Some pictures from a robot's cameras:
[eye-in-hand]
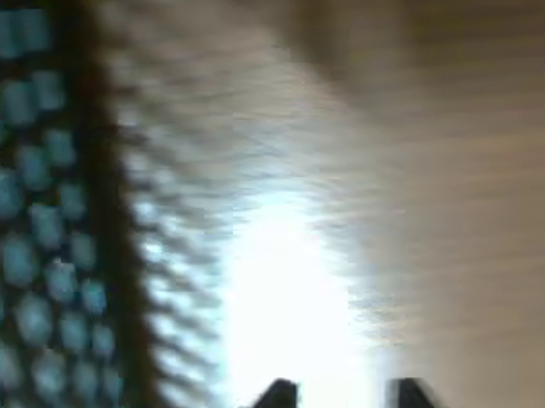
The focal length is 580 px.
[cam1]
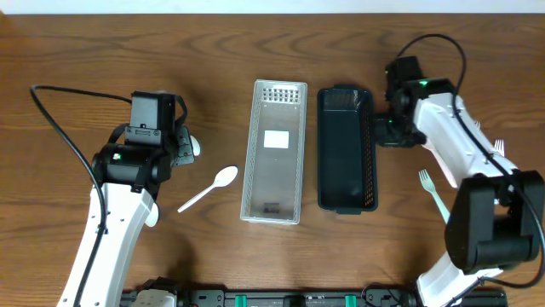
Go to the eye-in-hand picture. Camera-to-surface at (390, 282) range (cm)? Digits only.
16.5
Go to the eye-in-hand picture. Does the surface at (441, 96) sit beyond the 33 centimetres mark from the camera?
No
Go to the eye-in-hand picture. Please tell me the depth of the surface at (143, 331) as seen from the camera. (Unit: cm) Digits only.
17.6
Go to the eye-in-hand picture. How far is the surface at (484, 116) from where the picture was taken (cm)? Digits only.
14.7
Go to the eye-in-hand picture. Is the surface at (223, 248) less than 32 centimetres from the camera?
Yes
